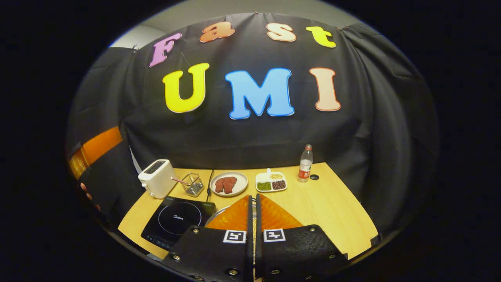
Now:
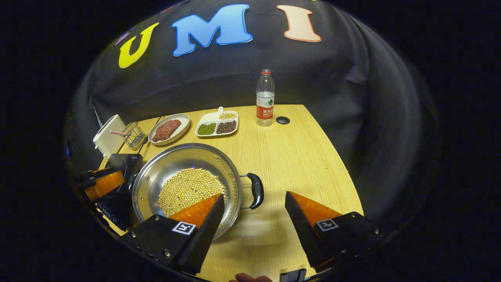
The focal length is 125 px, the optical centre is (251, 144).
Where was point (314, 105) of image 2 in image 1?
[333, 161]
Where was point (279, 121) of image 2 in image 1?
[311, 177]
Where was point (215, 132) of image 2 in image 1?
[272, 189]
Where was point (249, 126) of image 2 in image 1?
[293, 183]
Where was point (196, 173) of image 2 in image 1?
hidden
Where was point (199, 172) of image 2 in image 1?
hidden
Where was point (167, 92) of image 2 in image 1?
[221, 150]
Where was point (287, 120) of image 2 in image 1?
[317, 177]
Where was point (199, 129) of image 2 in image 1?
[257, 186]
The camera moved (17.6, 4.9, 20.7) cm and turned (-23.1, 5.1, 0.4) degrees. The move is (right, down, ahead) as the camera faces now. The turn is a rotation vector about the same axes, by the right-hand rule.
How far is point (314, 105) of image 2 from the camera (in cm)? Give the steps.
In image 1: (333, 161)
Lens distortion: too large to triangulate
Depth by eye ≈ 54.6 cm
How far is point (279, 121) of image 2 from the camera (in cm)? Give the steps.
In image 1: (311, 177)
Lens distortion: too large to triangulate
Depth by eye ≈ 46.6 cm
